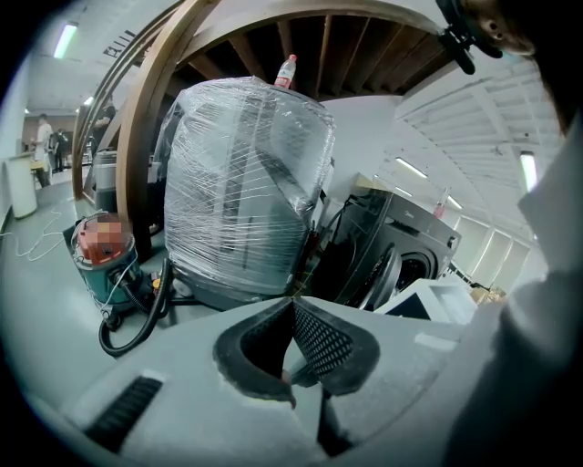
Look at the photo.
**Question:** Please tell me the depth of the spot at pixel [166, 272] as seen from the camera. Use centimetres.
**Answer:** 44.8 cm

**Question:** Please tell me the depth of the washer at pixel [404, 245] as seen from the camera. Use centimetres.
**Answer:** 49.2 cm

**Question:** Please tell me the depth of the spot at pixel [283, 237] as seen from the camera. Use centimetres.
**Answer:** 51.4 cm

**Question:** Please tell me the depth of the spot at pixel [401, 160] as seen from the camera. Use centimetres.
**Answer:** 302.8 cm

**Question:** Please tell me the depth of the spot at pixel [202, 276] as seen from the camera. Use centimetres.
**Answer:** 55.1 cm

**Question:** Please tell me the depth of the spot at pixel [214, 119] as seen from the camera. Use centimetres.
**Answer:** 33.8 cm

